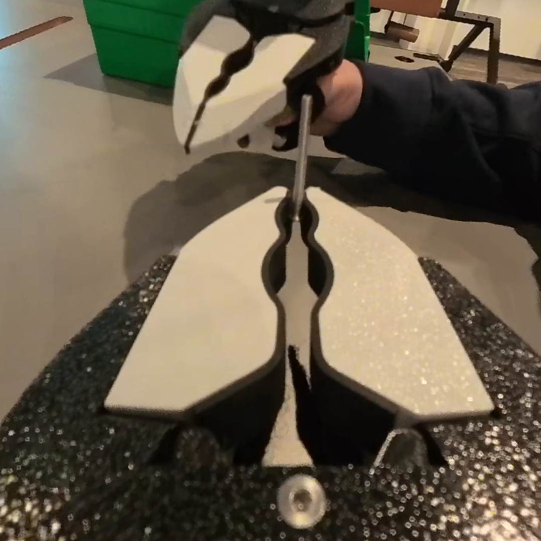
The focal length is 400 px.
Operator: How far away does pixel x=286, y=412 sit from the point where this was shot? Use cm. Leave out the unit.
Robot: 18.4
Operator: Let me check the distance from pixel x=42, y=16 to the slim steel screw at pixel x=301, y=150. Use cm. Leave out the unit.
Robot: 64.5
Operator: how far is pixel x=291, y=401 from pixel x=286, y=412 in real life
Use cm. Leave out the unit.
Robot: 0.5
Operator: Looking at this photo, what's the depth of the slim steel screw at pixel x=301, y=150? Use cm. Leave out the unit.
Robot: 12.7
